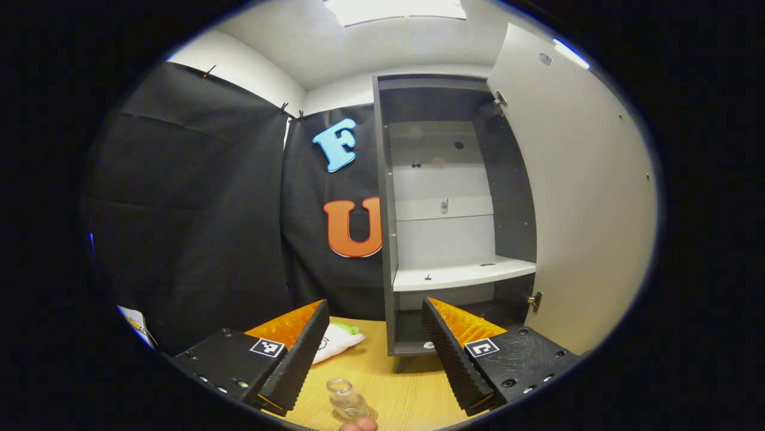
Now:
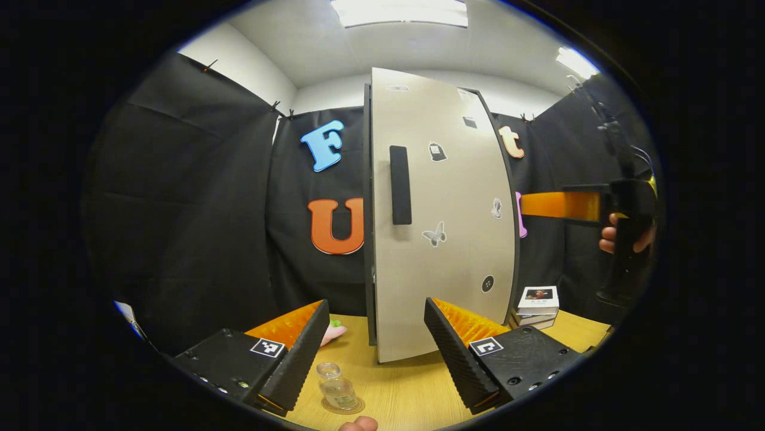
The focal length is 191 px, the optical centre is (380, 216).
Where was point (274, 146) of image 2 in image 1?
[285, 149]
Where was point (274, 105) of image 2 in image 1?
[282, 107]
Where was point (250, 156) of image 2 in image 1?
[261, 160]
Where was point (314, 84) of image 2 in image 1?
[323, 84]
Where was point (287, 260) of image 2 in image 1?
[304, 264]
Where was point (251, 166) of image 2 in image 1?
[263, 169]
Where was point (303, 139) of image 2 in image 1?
[315, 139]
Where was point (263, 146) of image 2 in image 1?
[274, 149]
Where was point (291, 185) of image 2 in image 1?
[306, 187]
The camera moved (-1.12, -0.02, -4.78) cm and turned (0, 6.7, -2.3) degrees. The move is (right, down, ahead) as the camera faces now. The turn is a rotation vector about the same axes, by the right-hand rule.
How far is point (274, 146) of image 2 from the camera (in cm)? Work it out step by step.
Same point in image 1: (285, 149)
Lens distortion: too large to triangulate
Depth ≈ 86.0 cm
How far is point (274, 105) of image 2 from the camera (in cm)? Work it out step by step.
Same point in image 1: (282, 107)
Lens distortion: too large to triangulate
Depth ≈ 80.1 cm
